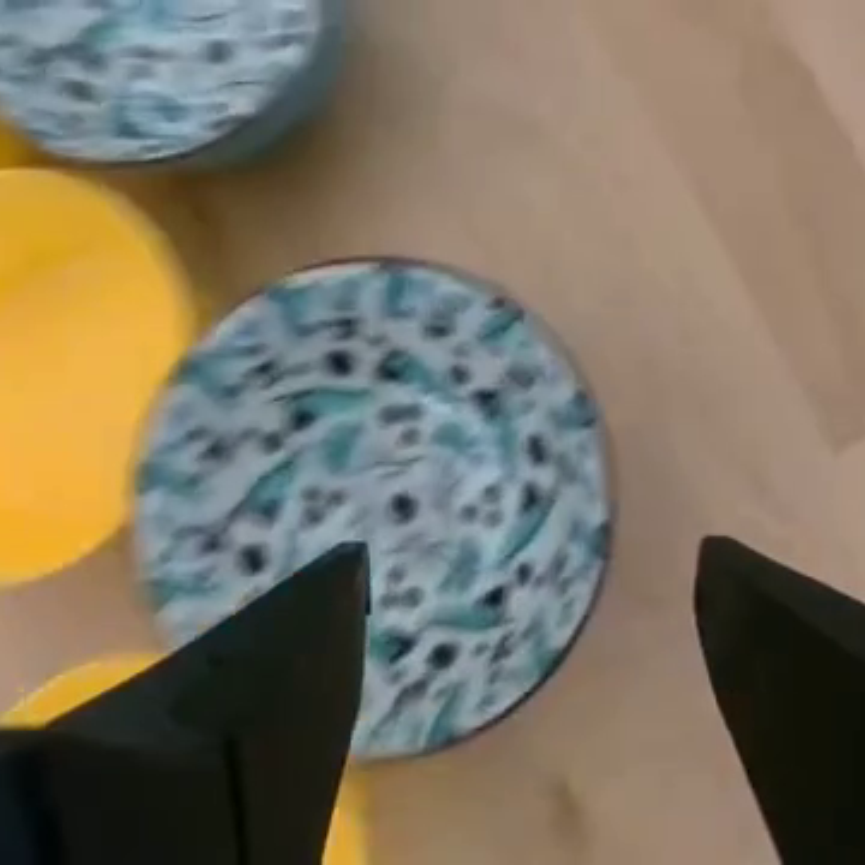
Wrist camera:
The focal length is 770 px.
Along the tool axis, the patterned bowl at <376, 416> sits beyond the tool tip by 11 centimeters.
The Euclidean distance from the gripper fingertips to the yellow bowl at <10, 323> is 21 centimeters.
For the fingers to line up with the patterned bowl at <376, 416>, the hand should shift 3 centimeters left.
